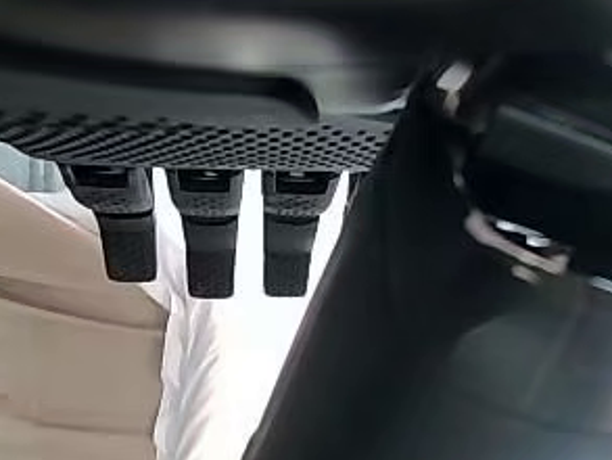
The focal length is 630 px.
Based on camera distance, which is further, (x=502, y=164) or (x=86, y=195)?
(x=86, y=195)

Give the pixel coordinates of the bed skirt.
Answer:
(57, 433)

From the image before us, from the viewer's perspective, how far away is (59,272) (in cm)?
98.7

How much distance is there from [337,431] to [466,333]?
0.02m

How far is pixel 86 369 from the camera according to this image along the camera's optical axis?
103.9cm

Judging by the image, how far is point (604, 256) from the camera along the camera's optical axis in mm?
69

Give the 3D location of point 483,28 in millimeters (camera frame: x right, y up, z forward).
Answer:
(16, 18, 61)

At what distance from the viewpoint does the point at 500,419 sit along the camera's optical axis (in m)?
0.07

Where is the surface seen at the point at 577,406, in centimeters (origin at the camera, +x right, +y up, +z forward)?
(2.7, -1.8, 6.4)

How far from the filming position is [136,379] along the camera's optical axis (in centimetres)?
102.6

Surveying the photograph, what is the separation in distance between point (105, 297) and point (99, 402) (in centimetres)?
20.4

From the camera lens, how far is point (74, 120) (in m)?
0.08

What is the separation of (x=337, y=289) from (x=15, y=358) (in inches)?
44.54

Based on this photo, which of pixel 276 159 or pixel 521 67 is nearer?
pixel 521 67

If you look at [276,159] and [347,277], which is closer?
[347,277]

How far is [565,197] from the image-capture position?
0.07 meters

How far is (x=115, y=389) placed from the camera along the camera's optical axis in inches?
40.93
